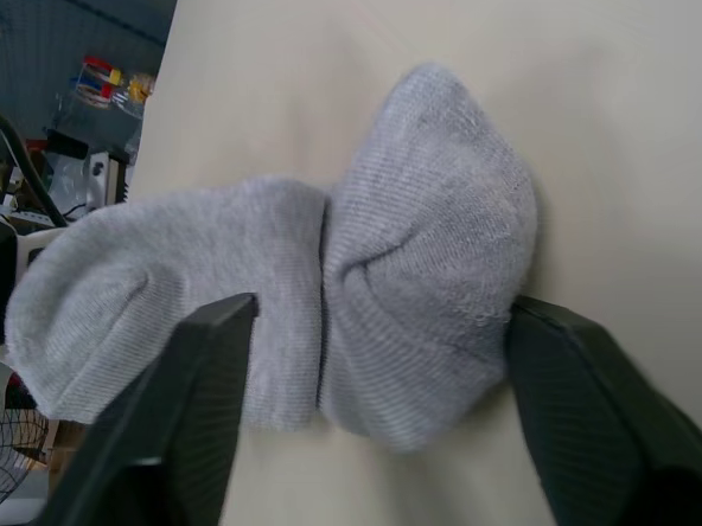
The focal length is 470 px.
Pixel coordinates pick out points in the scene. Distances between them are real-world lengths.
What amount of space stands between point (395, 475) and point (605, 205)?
0.082m

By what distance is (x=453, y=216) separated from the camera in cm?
9.0

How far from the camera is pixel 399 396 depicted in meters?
0.098

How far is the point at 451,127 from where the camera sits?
0.096m

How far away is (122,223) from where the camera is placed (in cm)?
13.6

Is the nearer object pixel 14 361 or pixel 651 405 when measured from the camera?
pixel 651 405

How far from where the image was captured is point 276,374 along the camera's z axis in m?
0.125

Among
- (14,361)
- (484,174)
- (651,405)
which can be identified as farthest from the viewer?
(14,361)

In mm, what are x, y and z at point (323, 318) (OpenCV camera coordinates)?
(-7, 14, 117)

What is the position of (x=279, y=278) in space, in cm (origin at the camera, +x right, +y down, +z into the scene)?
(-1.9, 0.4, 12.2)

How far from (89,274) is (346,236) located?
8.3 cm

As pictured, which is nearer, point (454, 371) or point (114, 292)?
point (454, 371)

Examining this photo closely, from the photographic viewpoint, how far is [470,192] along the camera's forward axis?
89mm

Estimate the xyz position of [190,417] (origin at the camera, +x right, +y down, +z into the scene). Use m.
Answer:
(-0.022, 0.021, 0.062)

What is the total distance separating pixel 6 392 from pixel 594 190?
0.283m

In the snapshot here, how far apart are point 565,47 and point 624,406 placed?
0.074 meters

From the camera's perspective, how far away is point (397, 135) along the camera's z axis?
0.324 ft

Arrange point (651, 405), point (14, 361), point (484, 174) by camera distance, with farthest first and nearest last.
1. point (14, 361)
2. point (484, 174)
3. point (651, 405)

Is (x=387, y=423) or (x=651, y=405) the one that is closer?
(x=651, y=405)

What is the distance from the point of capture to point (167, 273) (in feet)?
0.461

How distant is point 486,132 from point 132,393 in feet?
0.264

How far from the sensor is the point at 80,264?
0.135 metres
